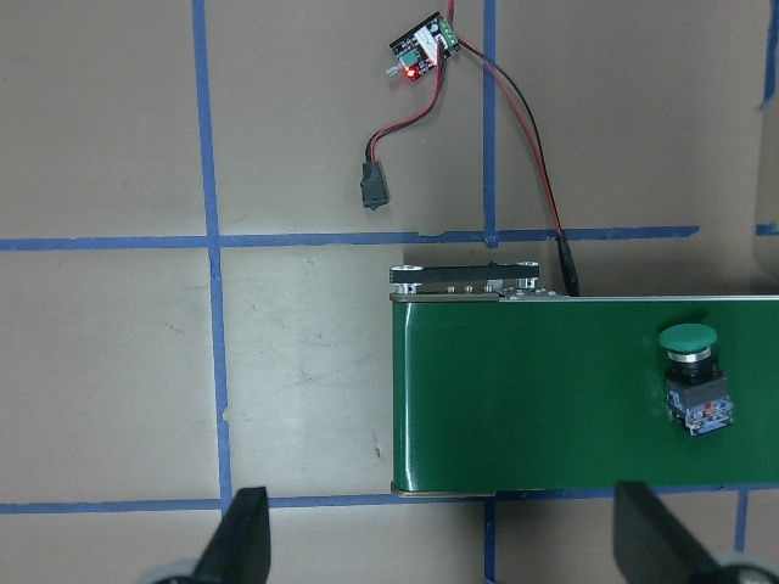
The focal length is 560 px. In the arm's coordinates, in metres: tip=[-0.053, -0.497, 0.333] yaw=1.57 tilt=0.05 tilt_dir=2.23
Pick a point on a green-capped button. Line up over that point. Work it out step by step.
Green-capped button: pixel (683, 337)
Spot straight below the gripper: (396, 342)
Gap right in the picture ≈ 0.213 m
Gap up in the picture ≈ -0.001 m
Picture right, in the arm's axes = (cos(yaw), sin(yaw)) = (cos(1.57), sin(1.57)) = (0.001, 1.000)
Picture up, in the arm's axes = (-sin(yaw), cos(yaw)) = (-1.000, 0.001)
Move = gap right × picture right + gap up × picture up = 0.213 × (0.001, 1.000) + (-0.001) × (-1.000, 0.001) = (0.001, 0.213) m
Goal = tip + move = (-0.053, -0.497) + (0.001, 0.213) = (-0.052, -0.284) m
Length of the move = √(0.001² + 0.213²) = 0.213 m
Lined up before moving (within 0.02 m)? 0.213 ≥ 0.02, so no
